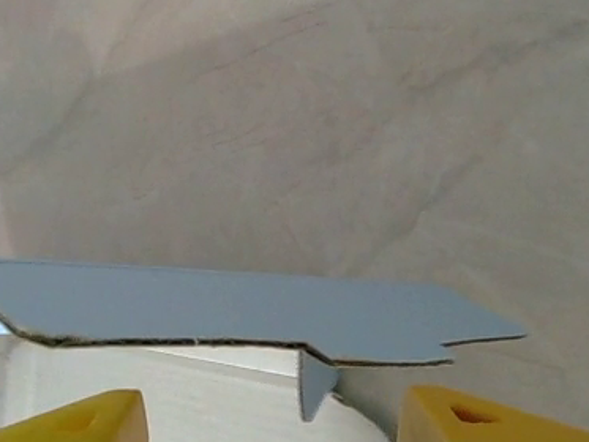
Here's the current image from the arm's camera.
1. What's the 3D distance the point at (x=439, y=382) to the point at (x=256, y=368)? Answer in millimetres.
70 millimetres.
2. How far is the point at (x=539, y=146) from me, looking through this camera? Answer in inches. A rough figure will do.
6 inches.
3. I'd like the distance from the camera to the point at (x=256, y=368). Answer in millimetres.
221 millimetres.
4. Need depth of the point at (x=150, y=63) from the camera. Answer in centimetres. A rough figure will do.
28 centimetres.
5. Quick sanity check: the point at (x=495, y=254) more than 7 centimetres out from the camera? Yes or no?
Yes.
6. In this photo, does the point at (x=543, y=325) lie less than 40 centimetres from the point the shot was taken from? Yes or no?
Yes.
